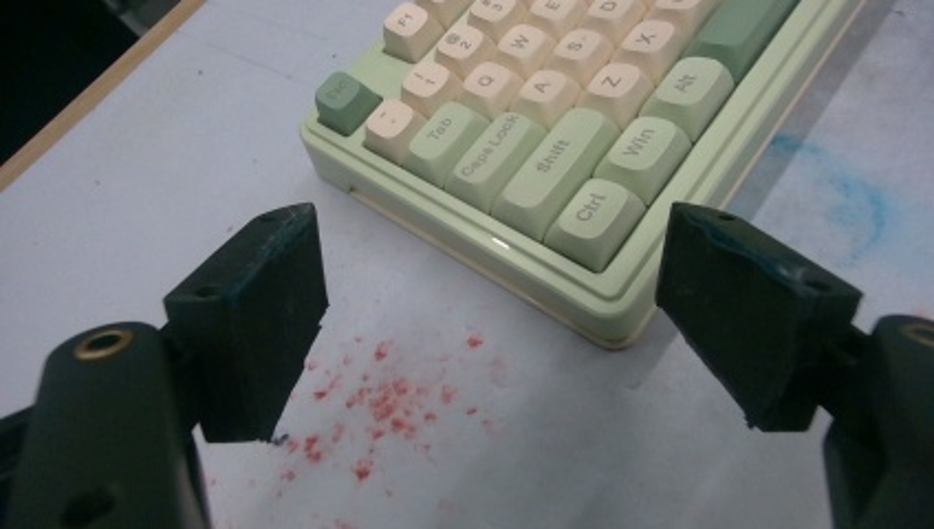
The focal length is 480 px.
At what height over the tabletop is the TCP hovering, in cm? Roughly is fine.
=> 5 centimeters
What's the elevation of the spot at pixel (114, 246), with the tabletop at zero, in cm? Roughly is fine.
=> 0 centimeters
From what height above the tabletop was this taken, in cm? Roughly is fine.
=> 13 centimeters
